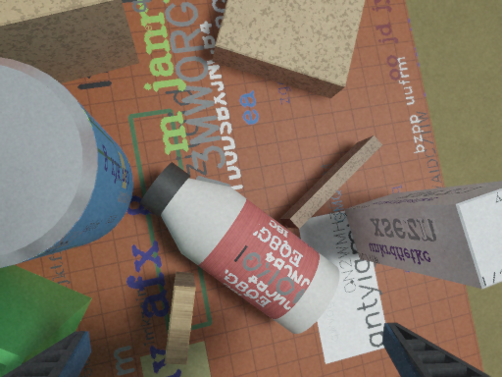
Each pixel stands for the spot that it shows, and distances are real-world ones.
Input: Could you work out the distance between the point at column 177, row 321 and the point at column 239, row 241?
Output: 5 centimetres
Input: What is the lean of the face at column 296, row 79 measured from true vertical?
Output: 0 degrees
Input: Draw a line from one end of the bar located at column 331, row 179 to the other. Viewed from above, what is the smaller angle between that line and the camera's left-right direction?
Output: 44 degrees
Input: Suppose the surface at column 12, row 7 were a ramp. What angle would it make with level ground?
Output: 0 degrees
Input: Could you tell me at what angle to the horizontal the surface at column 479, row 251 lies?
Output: 1 degree
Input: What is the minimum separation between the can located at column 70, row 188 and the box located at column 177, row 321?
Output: 5 centimetres
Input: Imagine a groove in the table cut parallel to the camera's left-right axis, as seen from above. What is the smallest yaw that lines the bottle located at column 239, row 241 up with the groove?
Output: 36 degrees
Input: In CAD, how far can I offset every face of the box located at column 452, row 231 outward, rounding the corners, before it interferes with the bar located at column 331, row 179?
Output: 2 centimetres
